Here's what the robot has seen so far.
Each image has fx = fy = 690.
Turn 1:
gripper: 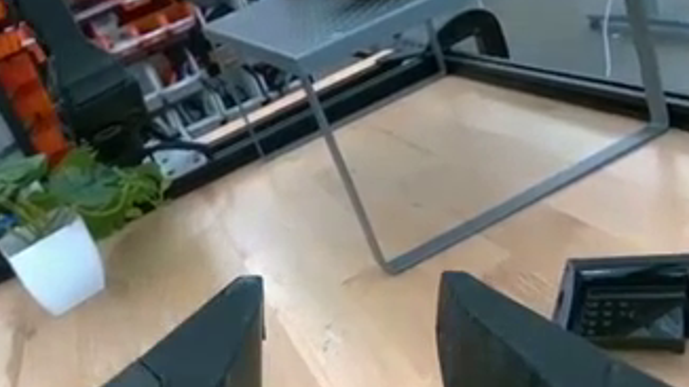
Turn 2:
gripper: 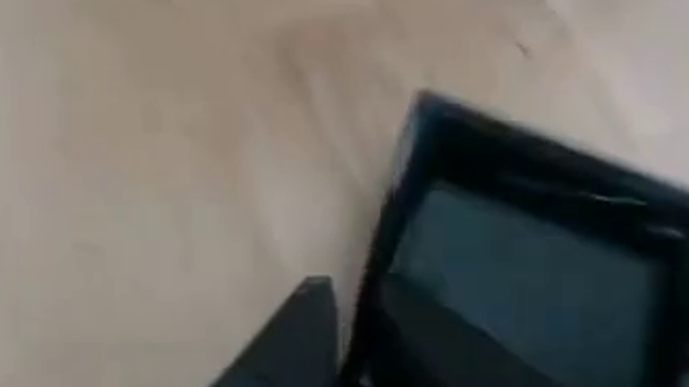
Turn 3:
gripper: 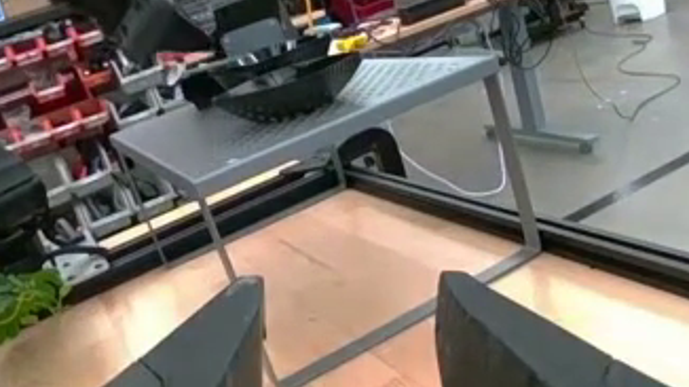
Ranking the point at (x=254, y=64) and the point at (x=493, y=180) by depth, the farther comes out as the point at (x=493, y=180).
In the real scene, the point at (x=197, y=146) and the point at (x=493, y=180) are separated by 2494 mm, point to point.
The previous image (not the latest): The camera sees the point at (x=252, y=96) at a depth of 137 mm.
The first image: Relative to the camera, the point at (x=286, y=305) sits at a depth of 459 mm.
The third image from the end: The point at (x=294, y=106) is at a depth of 795 mm.
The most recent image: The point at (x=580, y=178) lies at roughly 2809 mm from the camera.
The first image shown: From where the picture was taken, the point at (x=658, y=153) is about 476 mm away.
